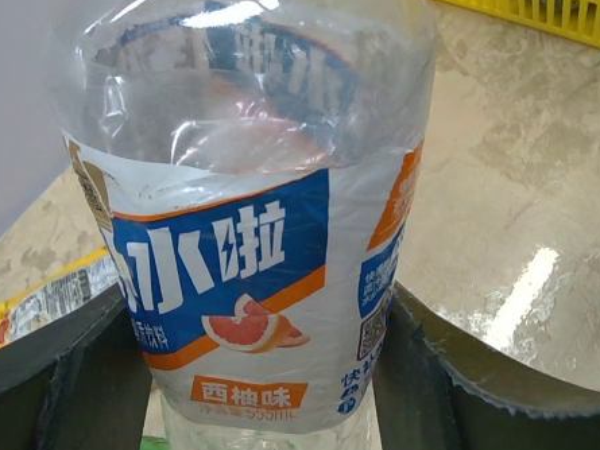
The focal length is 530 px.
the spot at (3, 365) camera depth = 82 mm
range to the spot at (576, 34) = 474 mm
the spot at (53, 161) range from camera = 615 mm
